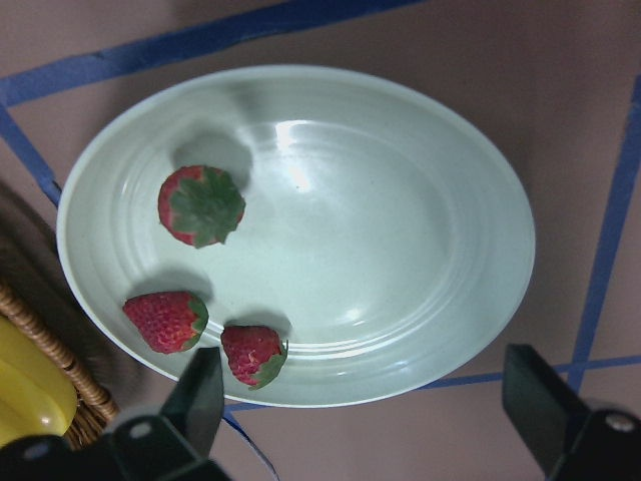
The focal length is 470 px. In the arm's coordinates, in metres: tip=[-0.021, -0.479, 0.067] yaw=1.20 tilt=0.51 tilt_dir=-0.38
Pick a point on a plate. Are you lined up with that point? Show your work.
Plate: at (382, 246)
Going straight down, the gripper lands at: (356, 232)
Offset right in the image ≈ 0.012 m
Offset up in the image ≈ -0.008 m
Image right, in the arm's axes = (cos(yaw), sin(yaw)) = (cos(1.20), sin(1.20)) = (0.362, 0.932)
Image up, in the arm's axes = (-sin(yaw), cos(yaw)) = (-0.932, 0.362)
Move = offset right × image right + offset up × image up = 0.012 × (0.362, 0.932) + (-0.008) × (-0.932, 0.362) = (0.012, 0.008) m
New position = tip + move = (-0.021, -0.479) + (0.012, 0.008) = (-0.009, -0.471) m
Length of the move = √(0.012² + 0.008²) = 0.014 m
Lined up (within 0.02 m)? 0.014 < 0.02, so yes
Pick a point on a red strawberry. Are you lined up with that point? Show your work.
Red strawberry: at (170, 320)
Going straight down, the gripper lands at: (356, 232)
Offset right in the image ≈ -0.085 m
Offset up in the image ≈ -0.034 m
Image right, in the arm's axes = (cos(yaw), sin(yaw)) = (cos(1.20), sin(1.20)) = (0.362, 0.932)
Image up, in the arm's axes = (-sin(yaw), cos(yaw)) = (-0.932, 0.362)
Move = offset right × image right + offset up × image up = -0.085 × (0.362, 0.932) + (-0.034) × (-0.932, 0.362) = (0.001, -0.092) m
New position = tip + move = (-0.021, -0.479) + (0.001, -0.092) = (-0.020, -0.571) m
Length of the move = √(0.001² + (-0.092)²) = 0.092 m
Lined up (within 0.02 m)? 0.092 ≥ 0.02, so no
